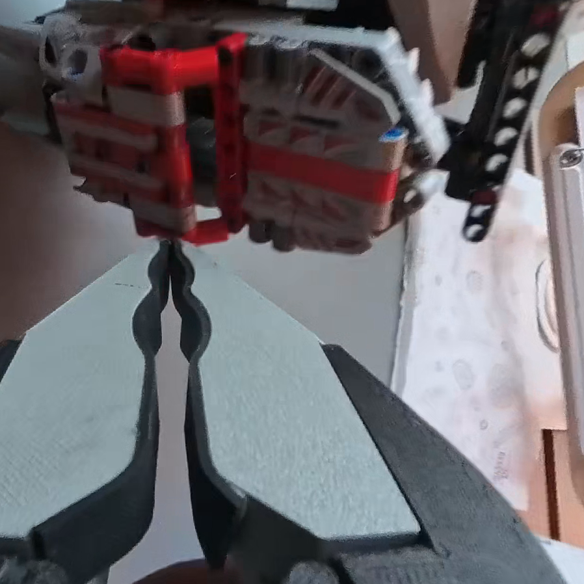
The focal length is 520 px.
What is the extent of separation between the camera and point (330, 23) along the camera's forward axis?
0.154 metres

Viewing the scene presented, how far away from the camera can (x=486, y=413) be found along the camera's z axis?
1.339ft

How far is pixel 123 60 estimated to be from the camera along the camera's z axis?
11.9 cm

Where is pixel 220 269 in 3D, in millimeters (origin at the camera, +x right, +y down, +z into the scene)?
(-18, -5, 118)

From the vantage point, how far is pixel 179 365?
253 mm

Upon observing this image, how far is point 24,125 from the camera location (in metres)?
0.202

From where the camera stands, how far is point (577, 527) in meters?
0.539

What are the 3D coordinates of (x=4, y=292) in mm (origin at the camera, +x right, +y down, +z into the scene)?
(-119, 0, 194)

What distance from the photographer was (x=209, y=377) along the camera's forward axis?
89mm

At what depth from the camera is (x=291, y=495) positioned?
71 millimetres

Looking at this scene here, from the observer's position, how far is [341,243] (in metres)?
0.141
